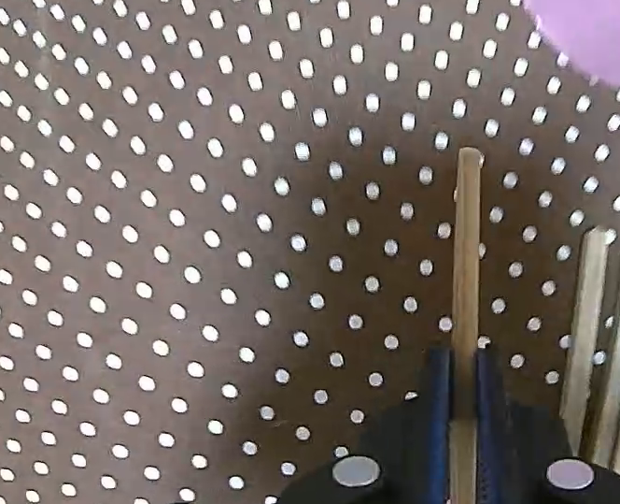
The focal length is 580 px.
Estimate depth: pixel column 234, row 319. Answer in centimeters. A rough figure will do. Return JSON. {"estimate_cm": 13}
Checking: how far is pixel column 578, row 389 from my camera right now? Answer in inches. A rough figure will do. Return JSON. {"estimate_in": 5}
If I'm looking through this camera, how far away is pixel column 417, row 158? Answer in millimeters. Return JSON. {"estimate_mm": 133}
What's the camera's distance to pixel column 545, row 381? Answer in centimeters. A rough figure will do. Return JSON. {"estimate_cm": 13}
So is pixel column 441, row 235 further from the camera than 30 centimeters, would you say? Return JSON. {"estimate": false}
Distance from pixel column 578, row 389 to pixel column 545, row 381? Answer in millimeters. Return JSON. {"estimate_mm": 8}
